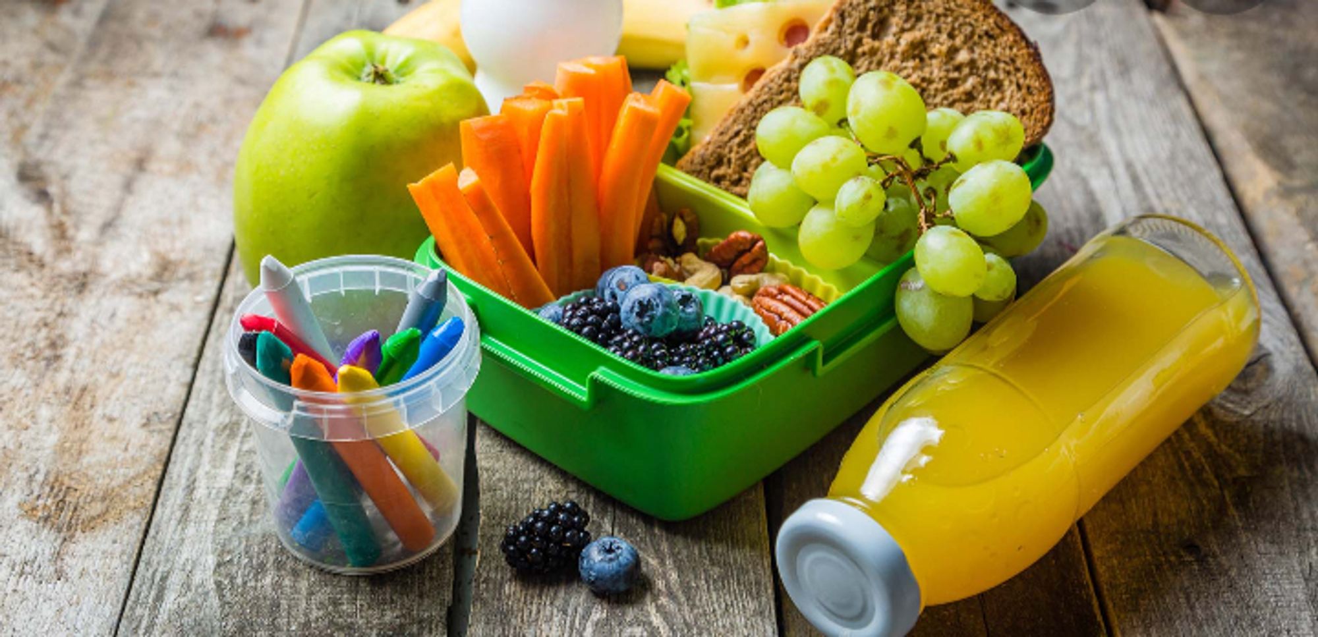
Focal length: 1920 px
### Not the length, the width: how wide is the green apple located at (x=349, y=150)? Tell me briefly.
8.8 cm or so.

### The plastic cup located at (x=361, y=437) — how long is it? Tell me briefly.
It comes to about 8.0 cm.

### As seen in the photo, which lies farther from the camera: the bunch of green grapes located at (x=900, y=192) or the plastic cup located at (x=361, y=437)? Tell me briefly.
the bunch of green grapes

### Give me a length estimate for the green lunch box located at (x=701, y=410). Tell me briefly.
That's around 16.5 cm.

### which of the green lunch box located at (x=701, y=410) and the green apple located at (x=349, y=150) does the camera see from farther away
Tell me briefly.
The green apple, I'd say.

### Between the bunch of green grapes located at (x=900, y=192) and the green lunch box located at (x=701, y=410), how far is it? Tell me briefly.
~10.2 cm

